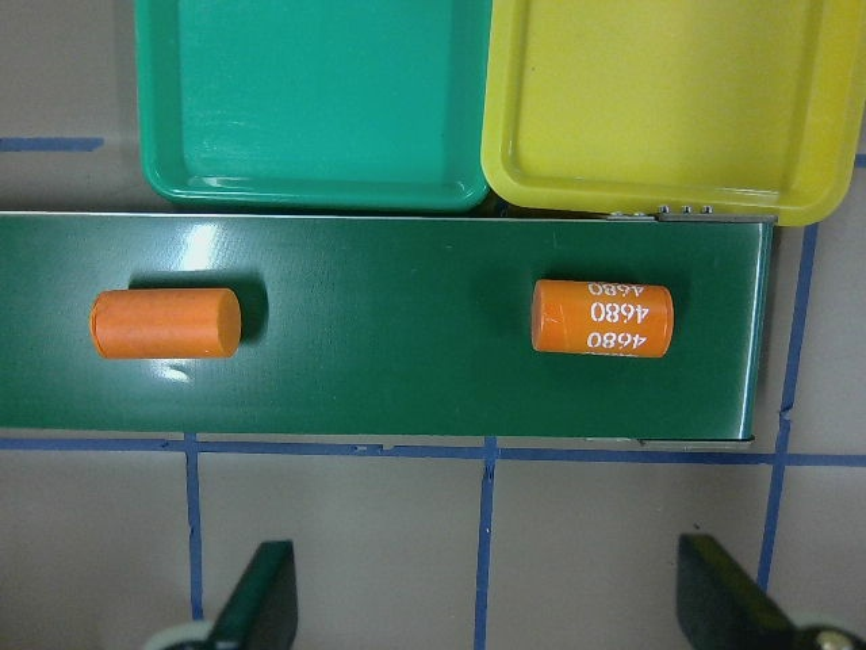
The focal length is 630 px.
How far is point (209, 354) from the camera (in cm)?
39.9
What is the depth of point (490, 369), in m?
0.43
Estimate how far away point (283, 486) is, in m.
0.52
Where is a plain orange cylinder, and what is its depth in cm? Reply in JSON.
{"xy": [137, 324], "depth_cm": 39.2}
